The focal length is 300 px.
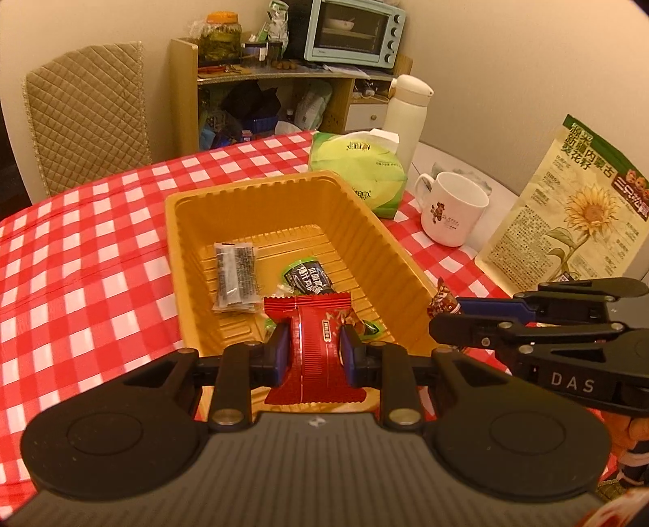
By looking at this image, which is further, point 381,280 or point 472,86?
point 472,86

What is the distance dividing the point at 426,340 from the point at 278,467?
242 mm

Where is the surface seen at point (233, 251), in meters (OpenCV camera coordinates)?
(-0.089, -0.005, 0.316)

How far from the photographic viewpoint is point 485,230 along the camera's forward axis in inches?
18.13

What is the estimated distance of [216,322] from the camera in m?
0.277

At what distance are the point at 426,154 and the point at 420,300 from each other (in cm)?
50.4

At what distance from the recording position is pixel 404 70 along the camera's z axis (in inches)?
43.39

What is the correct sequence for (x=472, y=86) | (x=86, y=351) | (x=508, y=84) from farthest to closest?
(x=472, y=86) → (x=508, y=84) → (x=86, y=351)

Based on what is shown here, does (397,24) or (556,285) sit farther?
(397,24)

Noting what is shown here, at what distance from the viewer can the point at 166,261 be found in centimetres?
31.9

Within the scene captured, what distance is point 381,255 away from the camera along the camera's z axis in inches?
12.12

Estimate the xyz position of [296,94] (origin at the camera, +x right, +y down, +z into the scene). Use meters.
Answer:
(-0.092, -0.734, 1.234)

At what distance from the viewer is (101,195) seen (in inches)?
14.83

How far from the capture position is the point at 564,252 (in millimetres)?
301

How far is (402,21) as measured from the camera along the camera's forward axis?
943mm

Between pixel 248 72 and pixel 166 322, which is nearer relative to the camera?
pixel 166 322

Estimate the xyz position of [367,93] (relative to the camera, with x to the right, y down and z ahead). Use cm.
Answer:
(21.8, -69.5, 114.9)

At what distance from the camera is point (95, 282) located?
27.8cm

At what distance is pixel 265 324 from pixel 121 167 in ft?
3.136

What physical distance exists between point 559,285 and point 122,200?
1.707 feet

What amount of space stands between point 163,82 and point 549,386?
4.392ft

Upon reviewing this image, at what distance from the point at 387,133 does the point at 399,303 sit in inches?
9.20

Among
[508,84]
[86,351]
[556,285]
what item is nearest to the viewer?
[556,285]
